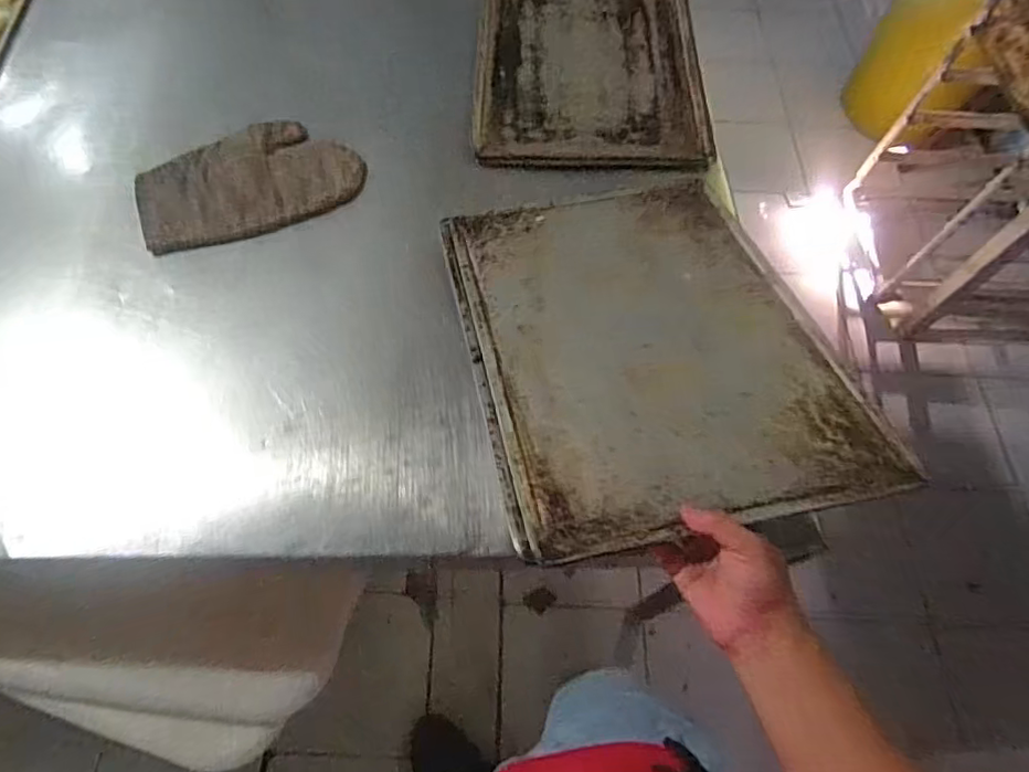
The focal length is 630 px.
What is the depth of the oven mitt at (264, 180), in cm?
86.1
